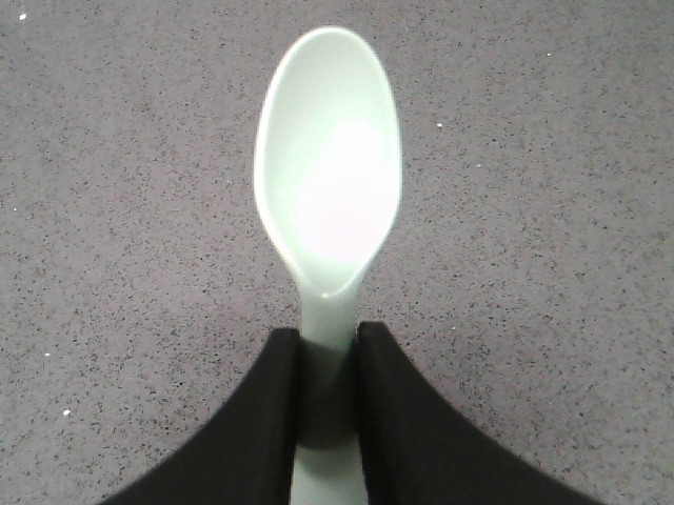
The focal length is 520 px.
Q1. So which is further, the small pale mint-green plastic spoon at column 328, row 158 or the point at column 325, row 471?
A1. the small pale mint-green plastic spoon at column 328, row 158

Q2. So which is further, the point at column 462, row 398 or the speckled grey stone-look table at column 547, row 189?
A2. the speckled grey stone-look table at column 547, row 189

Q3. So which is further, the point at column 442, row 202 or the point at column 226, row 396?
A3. the point at column 442, row 202

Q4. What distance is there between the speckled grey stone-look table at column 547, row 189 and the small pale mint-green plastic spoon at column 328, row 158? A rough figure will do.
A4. 14 inches

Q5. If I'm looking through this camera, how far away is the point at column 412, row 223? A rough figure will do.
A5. 17 inches

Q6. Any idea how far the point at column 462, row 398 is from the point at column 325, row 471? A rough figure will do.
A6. 11 inches

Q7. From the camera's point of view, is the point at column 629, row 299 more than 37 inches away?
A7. no

